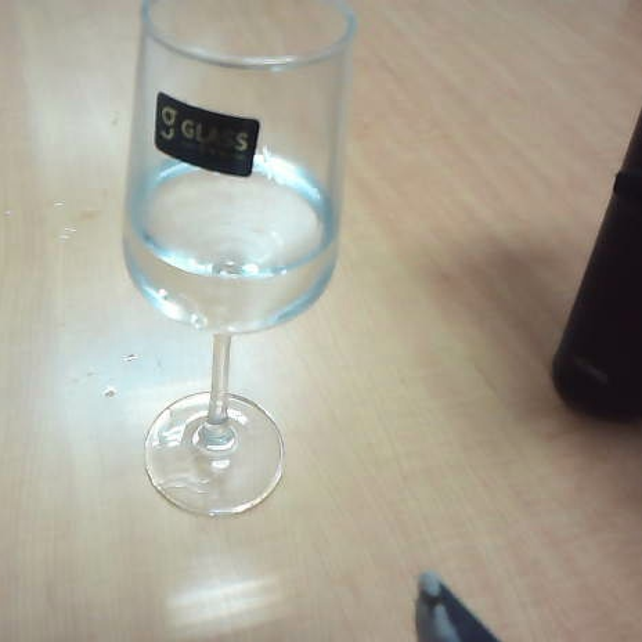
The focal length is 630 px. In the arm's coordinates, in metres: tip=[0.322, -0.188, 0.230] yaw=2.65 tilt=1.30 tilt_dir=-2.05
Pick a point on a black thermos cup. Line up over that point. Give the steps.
Black thermos cup: pixel (609, 359)
Going straight down, the gripper lands: below the picture
Gap right in the picture ≈ 0.200 m
Gap up in the picture ≈ 0.190 m
Picture right, in the arm's axes = (cos(yaw), sin(yaw)) = (cos(2.65), sin(2.65)) = (-0.882, 0.472)
Picture up, in the arm's axes = (-sin(yaw), cos(yaw)) = (-0.472, -0.882)
Move = gap right × picture right + gap up × picture up = 0.200 × (-0.882, 0.472) + 0.190 × (-0.472, -0.882) = (-0.266, -0.073) m
Target = tip + move = (0.322, -0.188) + (-0.266, -0.073) = (0.056, -0.261) m
Distance to move = √((-0.266)² + (-0.073)²) = 0.276 m
Lined up before the move (within 0.02 m)? 0.276 ≥ 0.02, so no
